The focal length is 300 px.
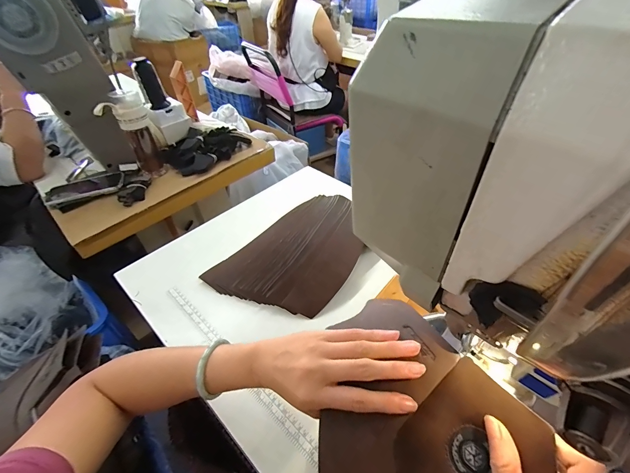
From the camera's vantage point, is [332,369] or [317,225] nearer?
[332,369]

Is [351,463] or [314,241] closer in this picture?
[351,463]

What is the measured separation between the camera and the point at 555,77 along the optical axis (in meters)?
0.082

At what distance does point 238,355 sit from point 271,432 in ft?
0.486

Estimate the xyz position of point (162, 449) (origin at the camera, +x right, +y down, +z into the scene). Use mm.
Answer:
(-257, 359, 500)

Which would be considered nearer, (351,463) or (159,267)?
(351,463)

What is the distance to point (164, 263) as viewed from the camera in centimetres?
57.9

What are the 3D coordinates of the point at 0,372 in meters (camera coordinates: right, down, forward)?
(-0.704, 0.305, 0.664)

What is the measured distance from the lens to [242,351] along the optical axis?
305mm

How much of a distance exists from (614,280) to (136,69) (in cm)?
101.3

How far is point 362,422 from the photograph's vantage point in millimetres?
244

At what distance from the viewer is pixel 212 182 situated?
767 mm

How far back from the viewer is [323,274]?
1.650ft

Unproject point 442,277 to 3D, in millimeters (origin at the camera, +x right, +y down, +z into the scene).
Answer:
(69, 22, 160)

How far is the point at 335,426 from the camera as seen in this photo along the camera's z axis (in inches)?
9.78

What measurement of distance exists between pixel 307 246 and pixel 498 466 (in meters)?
0.373

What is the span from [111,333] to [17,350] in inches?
7.04

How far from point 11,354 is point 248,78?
1593 mm

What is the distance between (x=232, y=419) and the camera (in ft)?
1.248

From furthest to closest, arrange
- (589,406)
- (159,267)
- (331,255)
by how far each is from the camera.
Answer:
(159,267) → (331,255) → (589,406)

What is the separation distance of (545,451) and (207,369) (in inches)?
11.42

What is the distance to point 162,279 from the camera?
55.3 centimetres

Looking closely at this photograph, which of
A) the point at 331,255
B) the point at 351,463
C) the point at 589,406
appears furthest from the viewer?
the point at 331,255
